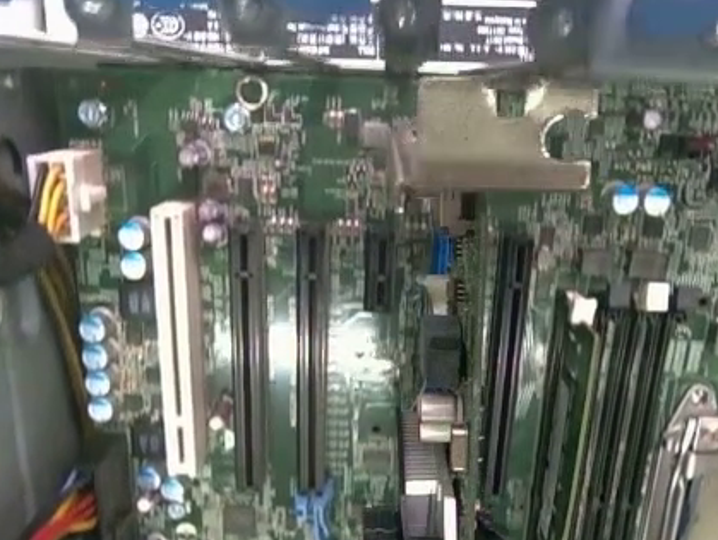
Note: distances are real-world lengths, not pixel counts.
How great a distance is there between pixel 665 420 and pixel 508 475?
0.056 meters

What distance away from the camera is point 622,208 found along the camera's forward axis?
0.637ft

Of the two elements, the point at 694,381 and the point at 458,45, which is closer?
the point at 458,45

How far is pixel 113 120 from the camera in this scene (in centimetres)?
20.2

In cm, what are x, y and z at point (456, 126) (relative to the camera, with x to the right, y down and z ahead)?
(1.6, -2.4, 11.3)

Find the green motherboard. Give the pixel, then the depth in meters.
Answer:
[341, 412], 0.223 meters

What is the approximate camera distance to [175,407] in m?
0.211

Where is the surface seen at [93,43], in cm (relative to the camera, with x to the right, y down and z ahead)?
(-3.6, -3.1, 9.6)

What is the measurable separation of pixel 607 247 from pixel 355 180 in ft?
0.262

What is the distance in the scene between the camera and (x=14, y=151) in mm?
193

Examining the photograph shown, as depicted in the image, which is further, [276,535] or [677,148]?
[276,535]

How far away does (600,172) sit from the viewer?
0.200m

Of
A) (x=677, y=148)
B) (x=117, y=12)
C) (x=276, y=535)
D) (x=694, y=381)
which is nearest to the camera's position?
(x=117, y=12)

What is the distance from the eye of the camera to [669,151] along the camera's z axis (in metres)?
0.194

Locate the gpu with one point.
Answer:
(434,395)

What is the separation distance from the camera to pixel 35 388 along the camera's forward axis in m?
0.206

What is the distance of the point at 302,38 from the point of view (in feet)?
0.301

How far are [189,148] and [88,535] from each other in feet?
0.407

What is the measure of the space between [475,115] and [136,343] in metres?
0.148
